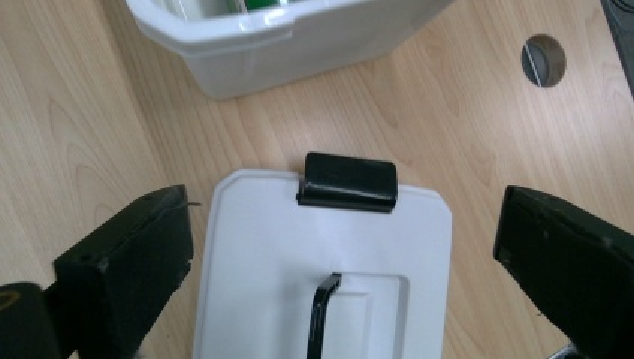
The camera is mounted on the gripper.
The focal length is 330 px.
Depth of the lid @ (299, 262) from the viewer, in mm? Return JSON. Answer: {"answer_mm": 220}
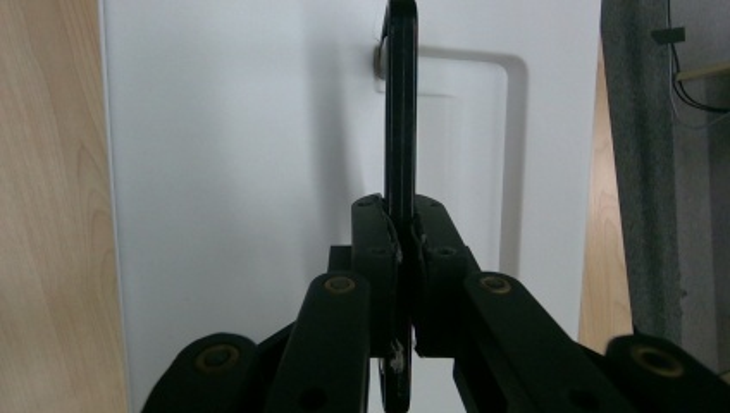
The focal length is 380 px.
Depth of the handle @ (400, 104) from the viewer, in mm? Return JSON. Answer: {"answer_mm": 90}
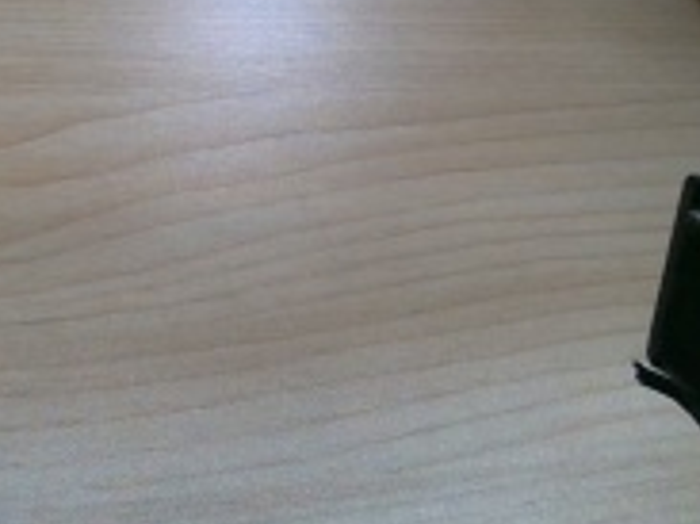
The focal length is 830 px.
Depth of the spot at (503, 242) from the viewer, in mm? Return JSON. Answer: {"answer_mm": 171}
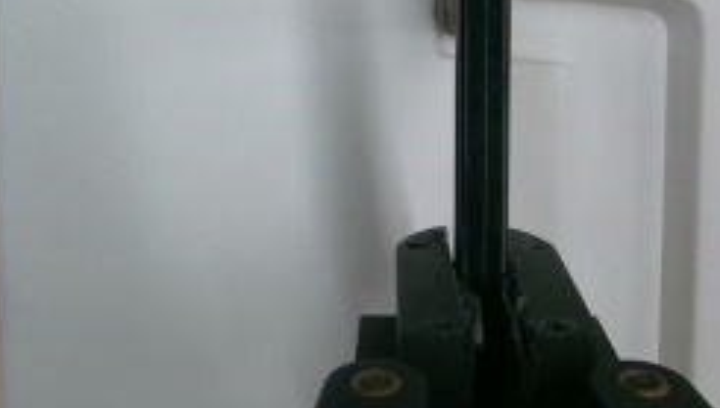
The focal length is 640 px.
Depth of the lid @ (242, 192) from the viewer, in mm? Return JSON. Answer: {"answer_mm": 163}
